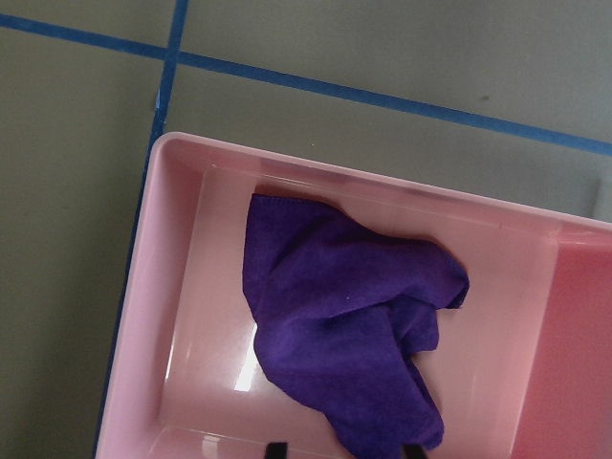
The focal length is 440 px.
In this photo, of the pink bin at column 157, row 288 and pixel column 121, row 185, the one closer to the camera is the pink bin at column 157, row 288.
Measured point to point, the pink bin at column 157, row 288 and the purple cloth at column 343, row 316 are 13.8 centimetres apart.
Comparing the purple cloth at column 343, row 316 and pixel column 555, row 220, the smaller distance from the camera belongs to pixel column 555, row 220.
